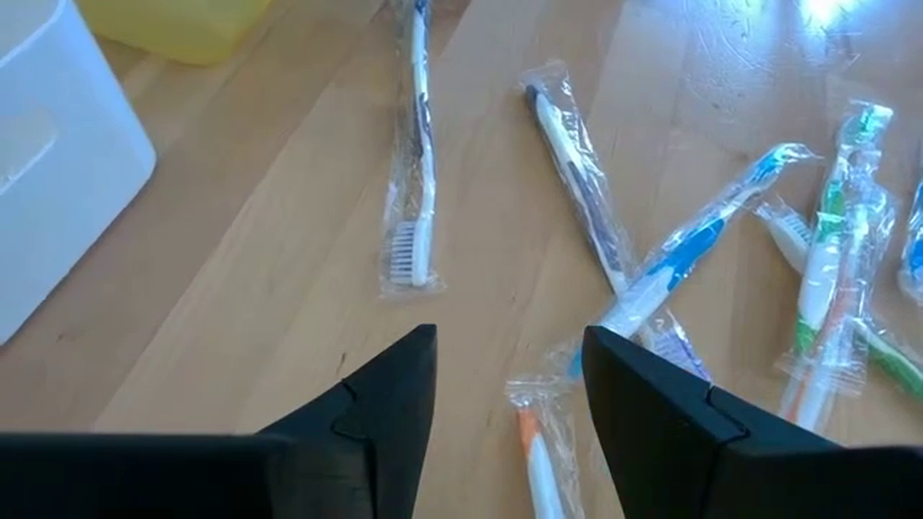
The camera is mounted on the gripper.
(1) Does the white bin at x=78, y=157 appear on the right-hand side relative to the gripper?
Solution: No
(2) Along the direction of approach, how far does the white bin lie ahead of the tips?
Solution: Approx. 7.8 centimeters
(3) Where does the white bin lie vertically with respect to the gripper's line of approach, according to the wrist camera?
Solution: Up 3.4 centimeters
